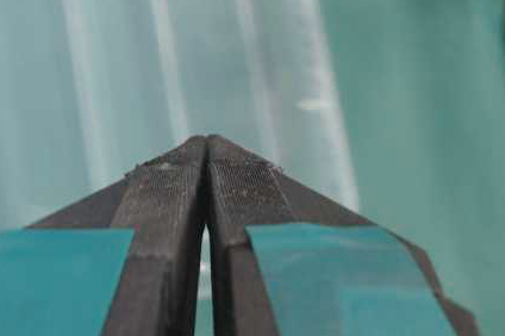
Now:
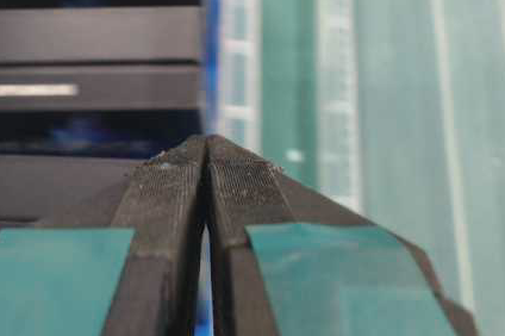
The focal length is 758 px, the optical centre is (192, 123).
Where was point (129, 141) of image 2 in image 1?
out of view
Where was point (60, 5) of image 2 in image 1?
out of view
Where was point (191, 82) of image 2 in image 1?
out of view
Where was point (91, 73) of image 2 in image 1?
out of view
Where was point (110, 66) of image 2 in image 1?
out of view
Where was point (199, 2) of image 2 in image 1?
out of view
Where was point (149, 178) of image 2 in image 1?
on the gripper
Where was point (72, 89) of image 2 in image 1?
out of view
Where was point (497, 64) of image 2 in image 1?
out of view
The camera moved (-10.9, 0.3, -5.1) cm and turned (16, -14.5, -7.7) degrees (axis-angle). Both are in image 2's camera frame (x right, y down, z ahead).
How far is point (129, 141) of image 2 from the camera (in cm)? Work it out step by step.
Match in image 1: out of view, so can't triangulate
Estimated depth ~ 36.6 cm
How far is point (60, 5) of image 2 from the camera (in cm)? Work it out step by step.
Match in image 1: out of view, so can't triangulate
Estimated depth ~ 39.0 cm
